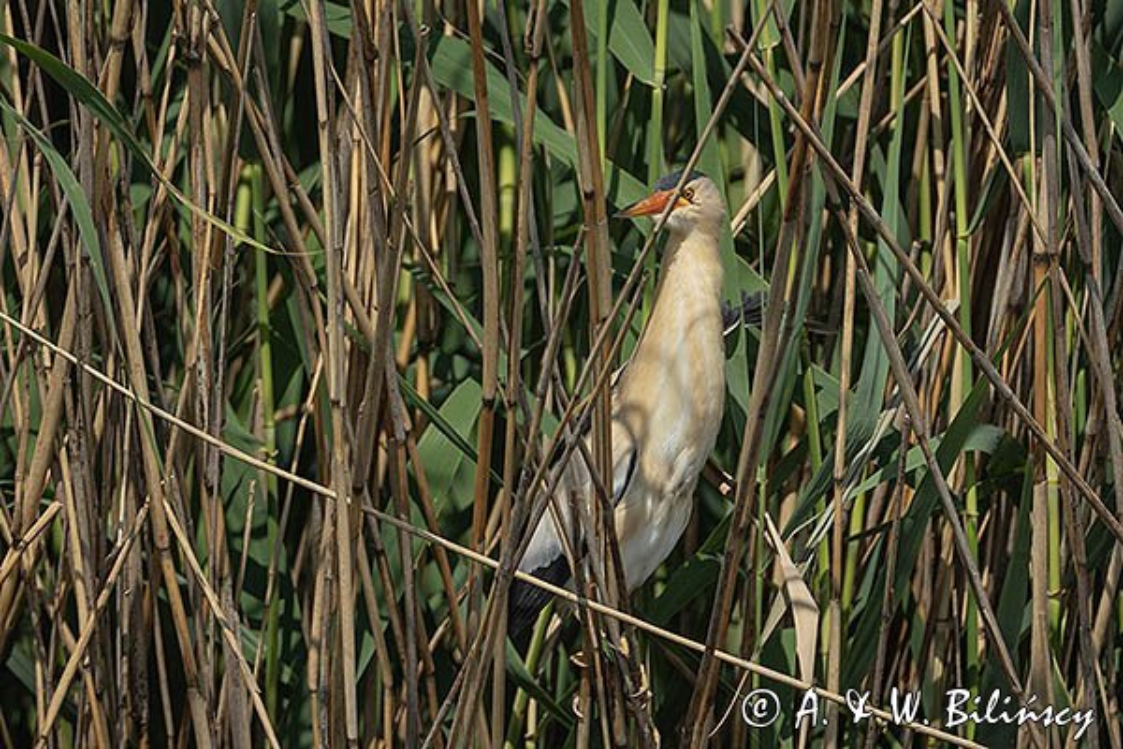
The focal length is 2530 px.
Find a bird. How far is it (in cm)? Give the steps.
Location: (650, 407)
Opposite edges: (515, 635), (717, 190)
Span in the image = √((717 − 515)² + (635 − 190)²) = 489 px
Physical span ≈ 32.0 cm
Depth = focal length × physical span / span in the image = 2530 × 32.0 / 489 = 165.6 cm
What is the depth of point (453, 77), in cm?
153.5
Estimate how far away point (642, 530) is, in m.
1.66
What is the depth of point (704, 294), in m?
1.66
